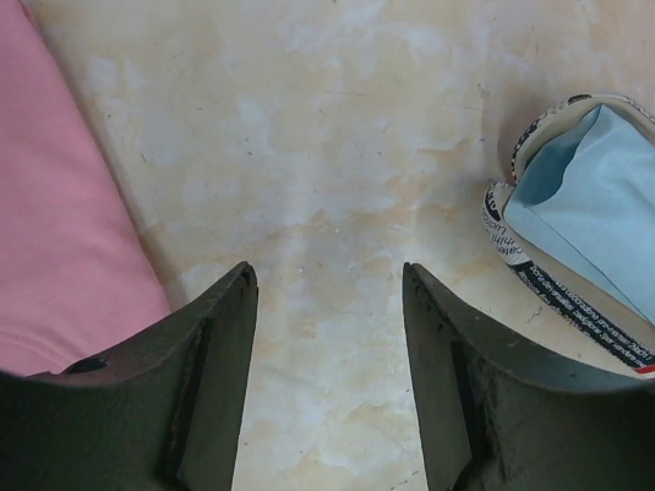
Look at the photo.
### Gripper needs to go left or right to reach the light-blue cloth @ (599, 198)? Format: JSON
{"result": "right"}

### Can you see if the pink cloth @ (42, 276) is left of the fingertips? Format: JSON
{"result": true}

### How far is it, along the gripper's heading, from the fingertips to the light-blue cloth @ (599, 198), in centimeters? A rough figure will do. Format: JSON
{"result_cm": 7}

